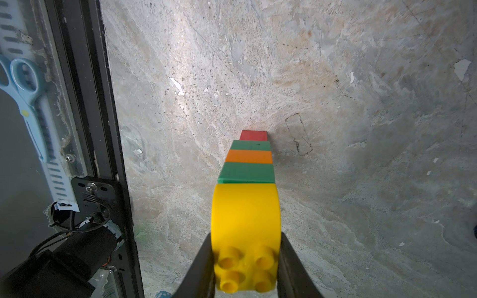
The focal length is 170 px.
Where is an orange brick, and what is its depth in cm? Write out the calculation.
Pixel: (250, 156)
Endpoints: (227, 155), (271, 157)
Span in pixels = √((271 - 227)² + (157 - 155)²) = 44 px
True span ≈ 3.1 cm
Distance from the camera = focal length · true span / span in pixels = 170 · 3.1 / 44 = 12.0 cm
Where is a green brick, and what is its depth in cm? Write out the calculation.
Pixel: (237, 172)
Endpoints: (220, 173), (273, 172)
Span in pixels = √((273 - 220)² + (173 - 172)²) = 53 px
True span ≈ 3.2 cm
Distance from the camera = focal length · true span / span in pixels = 170 · 3.2 / 53 = 10.3 cm
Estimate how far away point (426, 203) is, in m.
0.244
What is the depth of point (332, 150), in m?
0.224
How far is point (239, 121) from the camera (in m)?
0.218
